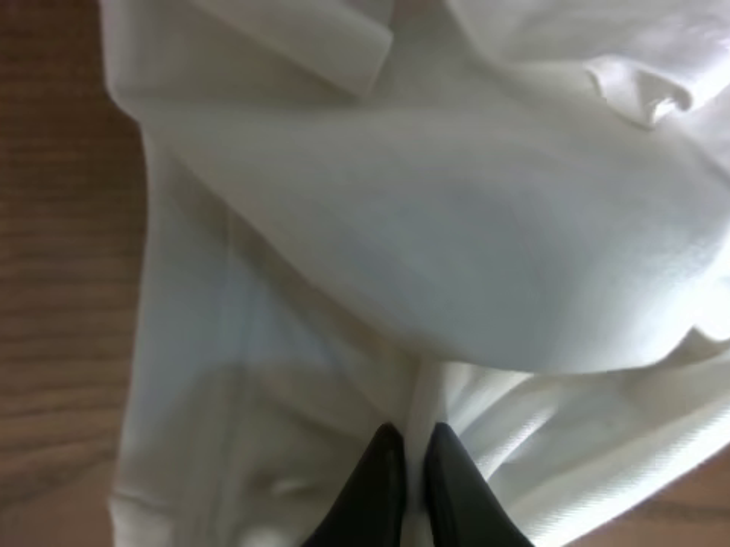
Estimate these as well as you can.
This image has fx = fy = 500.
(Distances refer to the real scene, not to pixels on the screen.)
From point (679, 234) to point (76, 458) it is 18.2 cm.
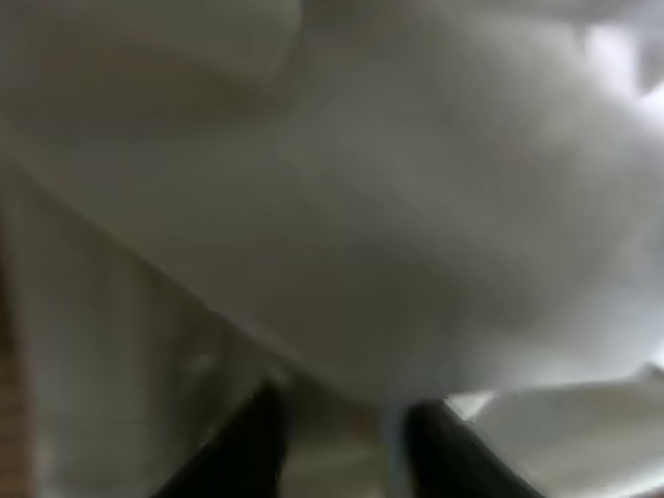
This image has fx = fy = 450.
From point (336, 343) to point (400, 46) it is 6.1 cm.
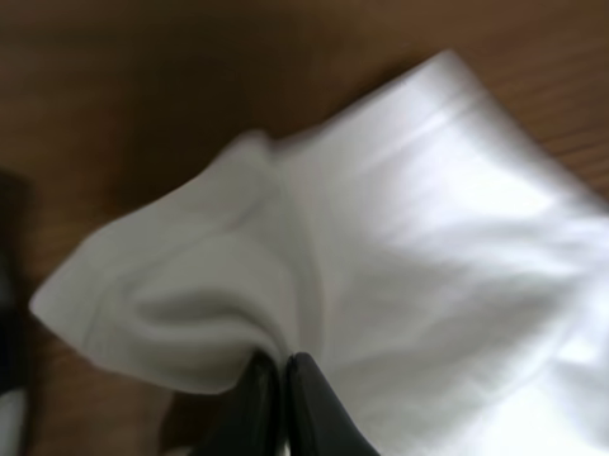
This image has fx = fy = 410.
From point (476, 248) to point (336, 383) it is 7.5 cm.
